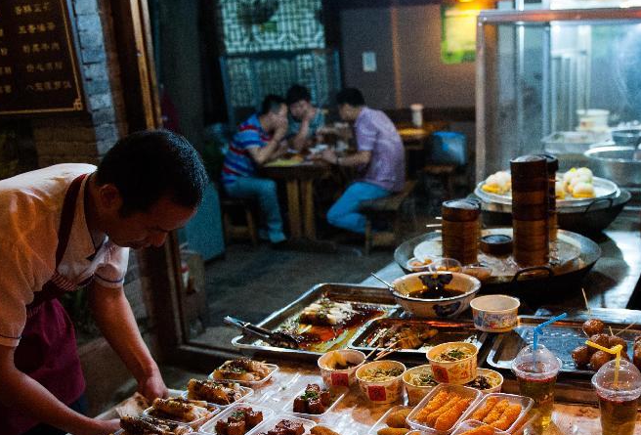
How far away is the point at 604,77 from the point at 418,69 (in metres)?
3.52

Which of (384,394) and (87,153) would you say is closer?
(384,394)

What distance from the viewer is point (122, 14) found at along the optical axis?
5574 millimetres

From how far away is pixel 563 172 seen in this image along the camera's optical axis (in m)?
6.12

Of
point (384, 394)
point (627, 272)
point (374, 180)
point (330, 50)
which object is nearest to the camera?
point (384, 394)

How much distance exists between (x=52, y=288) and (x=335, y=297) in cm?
155

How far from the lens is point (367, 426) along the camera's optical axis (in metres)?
2.66

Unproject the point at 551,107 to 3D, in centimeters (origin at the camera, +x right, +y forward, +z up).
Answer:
(264, 811, 126)

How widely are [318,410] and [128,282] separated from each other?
3.55 m

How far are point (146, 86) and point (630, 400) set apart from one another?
14.5 ft

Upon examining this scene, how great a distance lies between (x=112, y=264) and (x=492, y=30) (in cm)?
383

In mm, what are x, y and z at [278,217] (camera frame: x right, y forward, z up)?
(-590, 10129, -2)

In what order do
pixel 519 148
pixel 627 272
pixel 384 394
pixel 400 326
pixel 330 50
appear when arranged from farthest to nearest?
pixel 330 50 → pixel 519 148 → pixel 627 272 → pixel 400 326 → pixel 384 394

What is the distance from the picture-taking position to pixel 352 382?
296 centimetres

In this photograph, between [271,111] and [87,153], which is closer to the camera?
[87,153]

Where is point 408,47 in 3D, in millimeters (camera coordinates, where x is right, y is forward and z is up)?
(1493, 12070, 2863)

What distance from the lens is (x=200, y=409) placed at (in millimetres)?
2851

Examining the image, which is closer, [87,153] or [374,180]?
[87,153]

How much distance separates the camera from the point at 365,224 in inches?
374

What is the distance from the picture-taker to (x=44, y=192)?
2.71m

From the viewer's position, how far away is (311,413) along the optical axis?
2.74 m

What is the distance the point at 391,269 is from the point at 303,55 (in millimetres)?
8096

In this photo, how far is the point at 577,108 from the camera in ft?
30.8
